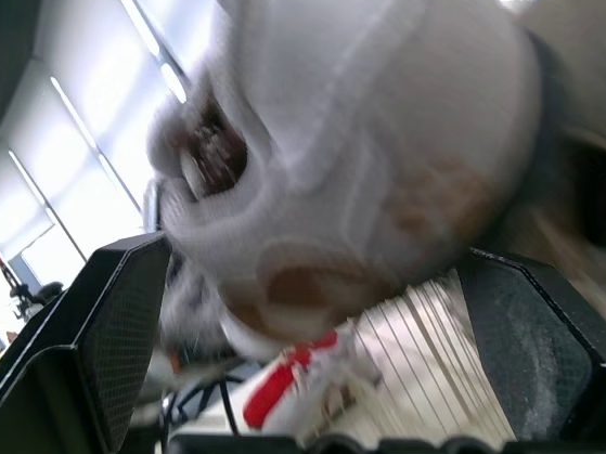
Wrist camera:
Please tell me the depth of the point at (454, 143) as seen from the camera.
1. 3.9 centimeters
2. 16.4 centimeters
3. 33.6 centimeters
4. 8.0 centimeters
4.

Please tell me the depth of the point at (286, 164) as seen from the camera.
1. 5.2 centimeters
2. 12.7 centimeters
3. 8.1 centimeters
3.

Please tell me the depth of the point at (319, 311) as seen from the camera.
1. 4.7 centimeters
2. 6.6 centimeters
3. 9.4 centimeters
3.

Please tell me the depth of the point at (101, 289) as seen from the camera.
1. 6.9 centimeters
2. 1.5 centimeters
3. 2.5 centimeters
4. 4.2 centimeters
1.

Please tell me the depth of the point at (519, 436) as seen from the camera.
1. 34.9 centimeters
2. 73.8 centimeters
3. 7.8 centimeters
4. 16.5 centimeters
3.

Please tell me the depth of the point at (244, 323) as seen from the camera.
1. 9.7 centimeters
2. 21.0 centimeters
1.

